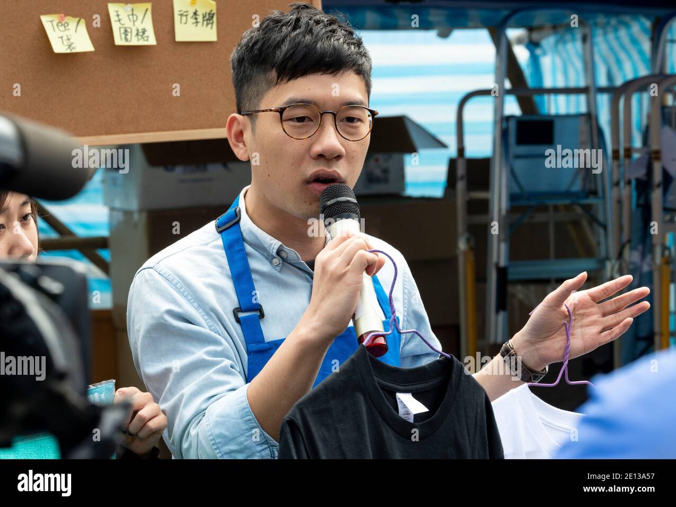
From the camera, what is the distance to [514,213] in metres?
3.47

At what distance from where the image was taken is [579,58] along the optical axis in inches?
134

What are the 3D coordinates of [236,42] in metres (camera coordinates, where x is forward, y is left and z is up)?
(1.61, 0.22, 0.46)

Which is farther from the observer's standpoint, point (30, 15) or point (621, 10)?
point (621, 10)

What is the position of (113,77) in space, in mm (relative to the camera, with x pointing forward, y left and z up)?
(1551, 474, 371)

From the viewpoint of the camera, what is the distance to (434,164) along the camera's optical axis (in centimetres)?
334

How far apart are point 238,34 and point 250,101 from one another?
0.54 m

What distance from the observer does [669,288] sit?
3039mm

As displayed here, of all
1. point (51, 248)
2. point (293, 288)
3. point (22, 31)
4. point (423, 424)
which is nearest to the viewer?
point (423, 424)

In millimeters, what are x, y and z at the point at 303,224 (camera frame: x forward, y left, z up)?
(1167, 55, 45)

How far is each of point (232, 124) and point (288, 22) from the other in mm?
188

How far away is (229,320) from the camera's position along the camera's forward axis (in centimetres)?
109

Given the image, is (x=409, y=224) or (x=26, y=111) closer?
(x=26, y=111)

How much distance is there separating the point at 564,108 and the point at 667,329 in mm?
1304

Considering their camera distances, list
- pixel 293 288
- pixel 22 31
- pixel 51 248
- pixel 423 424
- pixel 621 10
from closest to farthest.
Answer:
pixel 423 424 < pixel 293 288 < pixel 22 31 < pixel 51 248 < pixel 621 10

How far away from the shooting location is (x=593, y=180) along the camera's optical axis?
310cm

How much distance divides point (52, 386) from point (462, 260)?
107 inches

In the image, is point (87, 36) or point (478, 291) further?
point (478, 291)

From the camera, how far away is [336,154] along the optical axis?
106 cm

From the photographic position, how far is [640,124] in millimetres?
3461

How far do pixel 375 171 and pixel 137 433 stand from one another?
1.97 m

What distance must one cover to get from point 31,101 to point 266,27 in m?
0.64

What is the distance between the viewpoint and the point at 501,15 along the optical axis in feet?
10.2
